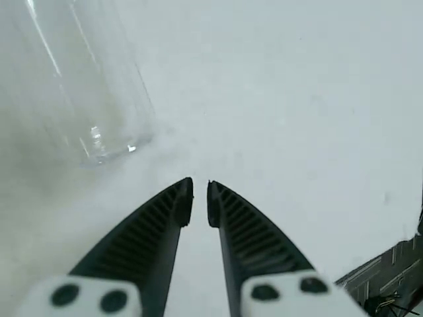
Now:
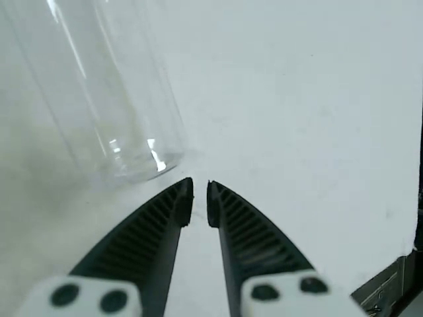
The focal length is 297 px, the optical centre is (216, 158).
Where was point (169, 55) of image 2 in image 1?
[143, 47]
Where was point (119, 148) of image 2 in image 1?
[99, 134]
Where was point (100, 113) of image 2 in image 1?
[79, 102]
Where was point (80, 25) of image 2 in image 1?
[58, 23]
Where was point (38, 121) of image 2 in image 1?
[23, 110]
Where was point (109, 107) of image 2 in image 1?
[87, 97]
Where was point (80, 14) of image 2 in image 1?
[58, 13]
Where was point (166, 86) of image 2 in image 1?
[141, 76]
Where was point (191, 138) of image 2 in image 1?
[168, 123]
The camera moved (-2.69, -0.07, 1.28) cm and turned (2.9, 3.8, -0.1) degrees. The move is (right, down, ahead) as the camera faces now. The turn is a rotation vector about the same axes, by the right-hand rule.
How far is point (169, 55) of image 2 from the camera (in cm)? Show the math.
Match in image 1: (143, 47)
Lens distortion: small
Without the rotation = (143, 47) rotated by (-2.9, -3.8, 0.1) degrees = (123, 62)
Parallax in x = 123 − 169 = -46 px
Pixels from centre = 123 − 216 = -93 px
Depth = (focal length × move right − pixels from centre × move ahead) / parallax = (297 × (-2.69) − (-93) × 1.28) / (-46) = (-798.93 − (-119.04)) / (-46) = -679.89 / (-46) = 14.8 cm
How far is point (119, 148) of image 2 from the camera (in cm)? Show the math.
Match in image 1: (99, 134)
Lens distortion: small
Without the rotation = (99, 134) rotated by (-2.9, -3.8, 0.1) degrees = (76, 148)
Parallax in x = 76 − 119 = -43 px
Pixels from centre = 76 − 216 = -140 px
Depth = (focal length × move right − pixels from centre × move ahead) / parallax = (297 × (-2.69) − (-140) × 1.28) / (-43) = (-798.93 − (-179.2)) / (-43) = -619.73 / (-43) = 14.4 cm
